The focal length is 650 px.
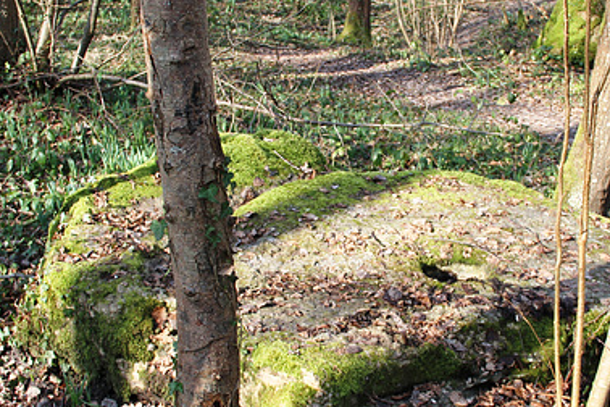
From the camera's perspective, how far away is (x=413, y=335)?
3553 mm

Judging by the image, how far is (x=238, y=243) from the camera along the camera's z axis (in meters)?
4.56

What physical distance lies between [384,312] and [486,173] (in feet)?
11.7

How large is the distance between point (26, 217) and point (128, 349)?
2314mm

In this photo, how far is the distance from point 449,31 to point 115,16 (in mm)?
7036

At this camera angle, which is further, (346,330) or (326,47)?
(326,47)

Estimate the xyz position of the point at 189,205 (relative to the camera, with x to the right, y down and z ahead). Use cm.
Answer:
(-39, 1, 231)

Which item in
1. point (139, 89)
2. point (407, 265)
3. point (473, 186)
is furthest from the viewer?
point (139, 89)

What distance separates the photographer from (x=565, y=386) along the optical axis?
332 centimetres

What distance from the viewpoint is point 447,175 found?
5.63 m

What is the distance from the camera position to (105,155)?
245 inches

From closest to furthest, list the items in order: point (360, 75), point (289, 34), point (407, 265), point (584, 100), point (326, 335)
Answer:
point (584, 100), point (326, 335), point (407, 265), point (360, 75), point (289, 34)

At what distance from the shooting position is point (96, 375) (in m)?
4.08

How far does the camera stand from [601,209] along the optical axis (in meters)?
5.35

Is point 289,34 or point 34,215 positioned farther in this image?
point 289,34

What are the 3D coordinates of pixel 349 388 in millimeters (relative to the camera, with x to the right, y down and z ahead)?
(227, 937, 3258)

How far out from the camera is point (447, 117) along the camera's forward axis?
336 inches

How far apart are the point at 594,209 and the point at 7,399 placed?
458 cm

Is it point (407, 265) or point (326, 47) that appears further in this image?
point (326, 47)

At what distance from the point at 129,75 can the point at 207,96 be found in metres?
7.38

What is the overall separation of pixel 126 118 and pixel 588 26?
6.31m

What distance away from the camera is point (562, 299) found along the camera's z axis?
388cm

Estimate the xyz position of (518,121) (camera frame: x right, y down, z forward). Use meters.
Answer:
(2.91, -1.11, 8.63)
